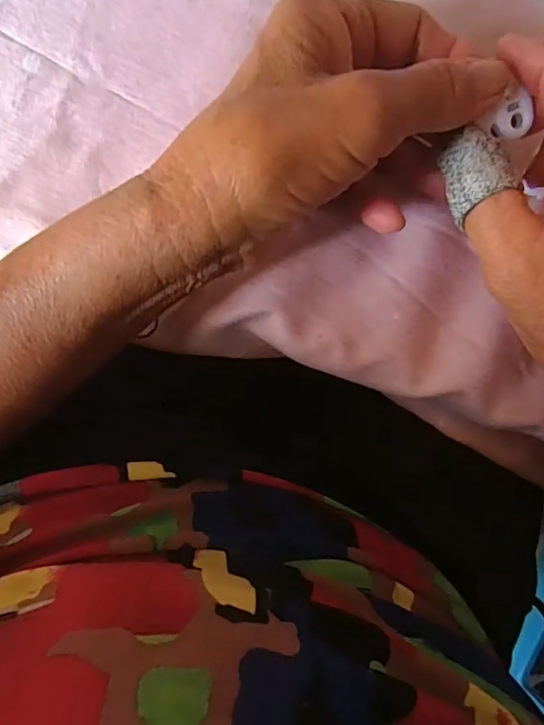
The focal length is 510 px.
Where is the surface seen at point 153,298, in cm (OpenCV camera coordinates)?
(-4.3, -2.4, 18.9)

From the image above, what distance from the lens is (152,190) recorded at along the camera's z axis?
0.521 ft

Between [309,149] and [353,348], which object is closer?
[309,149]

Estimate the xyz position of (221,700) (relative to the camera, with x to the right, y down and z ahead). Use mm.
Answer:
(-13, 88, 130)

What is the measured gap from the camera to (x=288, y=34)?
0.164m

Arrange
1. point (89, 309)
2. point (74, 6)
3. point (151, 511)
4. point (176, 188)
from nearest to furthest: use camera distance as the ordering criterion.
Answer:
point (176, 188) < point (89, 309) < point (151, 511) < point (74, 6)

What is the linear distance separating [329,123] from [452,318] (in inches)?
4.67

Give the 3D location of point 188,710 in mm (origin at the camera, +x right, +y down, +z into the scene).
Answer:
(-21, 88, 126)

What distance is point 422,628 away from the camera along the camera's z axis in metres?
0.210

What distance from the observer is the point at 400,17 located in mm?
182

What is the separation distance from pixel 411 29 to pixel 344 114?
0.214 feet

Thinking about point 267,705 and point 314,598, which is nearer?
point 267,705

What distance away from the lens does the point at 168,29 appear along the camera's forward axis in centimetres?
22.9

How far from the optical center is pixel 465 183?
0.184 m

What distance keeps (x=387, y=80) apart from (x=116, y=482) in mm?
172

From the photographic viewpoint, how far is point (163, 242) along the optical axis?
163 millimetres

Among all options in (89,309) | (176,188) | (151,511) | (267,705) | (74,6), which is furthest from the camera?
(74,6)

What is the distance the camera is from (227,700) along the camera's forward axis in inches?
5.13

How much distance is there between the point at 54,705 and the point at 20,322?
0.116m

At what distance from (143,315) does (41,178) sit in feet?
0.295

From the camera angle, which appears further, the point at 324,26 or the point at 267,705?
the point at 324,26

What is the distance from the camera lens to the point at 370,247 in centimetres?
23.3

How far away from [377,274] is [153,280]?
0.105m
